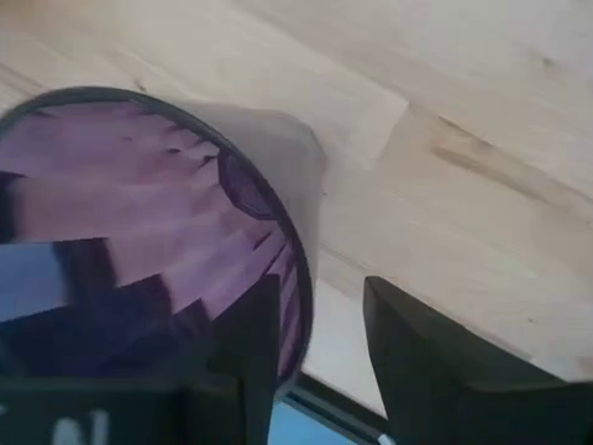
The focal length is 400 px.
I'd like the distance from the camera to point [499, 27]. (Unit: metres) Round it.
0.20
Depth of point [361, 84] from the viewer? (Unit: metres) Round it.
0.22
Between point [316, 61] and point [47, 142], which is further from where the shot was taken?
point [316, 61]
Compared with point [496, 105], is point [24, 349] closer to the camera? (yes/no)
yes
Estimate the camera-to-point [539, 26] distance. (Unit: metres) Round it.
0.19
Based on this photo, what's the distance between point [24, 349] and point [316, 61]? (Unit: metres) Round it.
0.19
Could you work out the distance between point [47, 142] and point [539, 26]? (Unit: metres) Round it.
0.22
